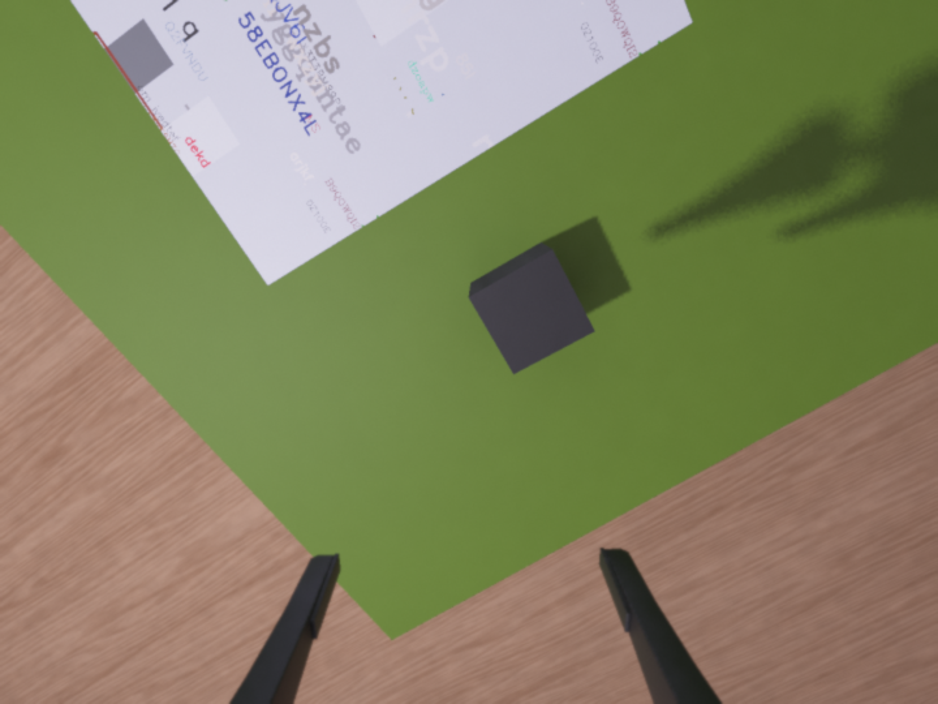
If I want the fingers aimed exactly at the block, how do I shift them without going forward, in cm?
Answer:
right 3.5 / up 3.0
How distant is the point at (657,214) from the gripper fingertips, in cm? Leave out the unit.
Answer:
25.3
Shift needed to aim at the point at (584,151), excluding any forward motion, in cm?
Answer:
right 7.2 / up 11.6
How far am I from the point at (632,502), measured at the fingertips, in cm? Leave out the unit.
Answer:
27.6
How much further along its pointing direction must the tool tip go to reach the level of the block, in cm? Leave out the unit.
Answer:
16.1
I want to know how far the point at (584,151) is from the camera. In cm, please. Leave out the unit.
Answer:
28.7
